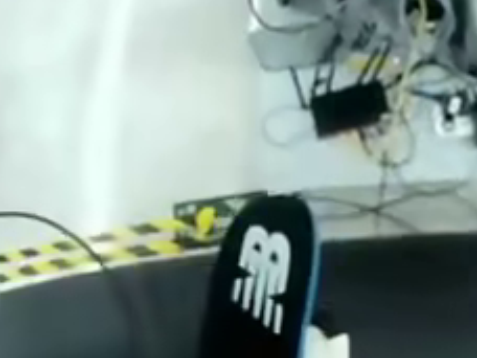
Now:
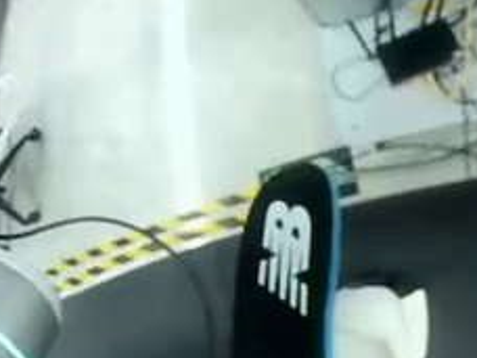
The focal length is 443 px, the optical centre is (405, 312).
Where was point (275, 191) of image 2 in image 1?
[253, 216]
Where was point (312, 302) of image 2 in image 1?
[287, 323]
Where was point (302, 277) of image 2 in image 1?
[278, 299]
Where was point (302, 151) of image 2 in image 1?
[223, 190]
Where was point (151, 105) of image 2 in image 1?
[83, 116]
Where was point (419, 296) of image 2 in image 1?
[343, 339]
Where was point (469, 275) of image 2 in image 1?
[391, 324]
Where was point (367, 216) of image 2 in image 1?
hidden
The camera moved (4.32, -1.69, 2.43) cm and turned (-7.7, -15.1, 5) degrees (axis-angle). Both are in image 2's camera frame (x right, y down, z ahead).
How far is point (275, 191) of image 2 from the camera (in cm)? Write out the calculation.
Same point in image 1: (253, 216)
Lens distortion: too large to triangulate
Estimated depth ≈ 22.0 cm
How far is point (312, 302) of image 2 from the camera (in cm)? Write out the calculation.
Same point in image 1: (287, 323)
Lens distortion: small
With the camera's turn undone = (287, 323) rotated by (7.7, 15.1, -5) degrees = (405, 269)
Disparity in x = 405 − 312 = 93 px
Pixels from centre = 405 − 405 = 0 px
Depth = (focal length × move right − pixels from centre × move ahead) ÷ disparity = (443 × 4.32 − 0 × 2.43) ÷ 93 = (1913.76 − 0) ÷ 93 = 1913.76 ÷ 93 = 20.6 cm
